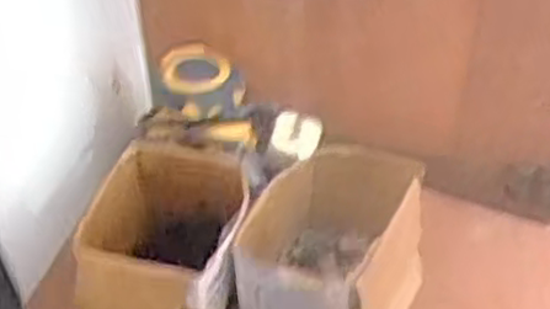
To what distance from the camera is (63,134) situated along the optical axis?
2.799ft

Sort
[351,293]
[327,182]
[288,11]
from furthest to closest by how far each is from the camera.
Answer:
[288,11] → [327,182] → [351,293]

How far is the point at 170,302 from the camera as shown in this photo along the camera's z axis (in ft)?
1.989

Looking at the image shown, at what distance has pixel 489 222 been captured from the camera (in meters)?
0.757

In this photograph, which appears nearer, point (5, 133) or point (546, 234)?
point (546, 234)

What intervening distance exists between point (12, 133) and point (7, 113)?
22 millimetres

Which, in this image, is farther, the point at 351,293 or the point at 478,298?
the point at 478,298

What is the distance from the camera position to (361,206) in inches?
28.51

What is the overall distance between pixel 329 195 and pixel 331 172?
0.072 feet

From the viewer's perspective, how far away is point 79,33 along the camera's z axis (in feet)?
2.582

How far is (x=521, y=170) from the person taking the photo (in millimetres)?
784

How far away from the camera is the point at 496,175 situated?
0.790m

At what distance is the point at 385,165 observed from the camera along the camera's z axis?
0.705 meters

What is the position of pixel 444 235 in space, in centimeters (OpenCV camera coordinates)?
(14.2, 6.8, 73.2)

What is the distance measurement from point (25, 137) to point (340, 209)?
0.329 m

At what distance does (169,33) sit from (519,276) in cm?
38.5

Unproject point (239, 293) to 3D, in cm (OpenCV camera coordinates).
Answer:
(-2.6, 10.0, 62.4)

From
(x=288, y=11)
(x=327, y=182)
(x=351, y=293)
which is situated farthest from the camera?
(x=288, y=11)

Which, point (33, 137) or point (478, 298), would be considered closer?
point (478, 298)

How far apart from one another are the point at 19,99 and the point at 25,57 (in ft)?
0.148

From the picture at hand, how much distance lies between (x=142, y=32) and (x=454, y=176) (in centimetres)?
31.5

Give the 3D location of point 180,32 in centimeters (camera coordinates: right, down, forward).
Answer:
(-9.1, -11.7, 84.6)

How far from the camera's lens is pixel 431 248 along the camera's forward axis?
0.723 metres
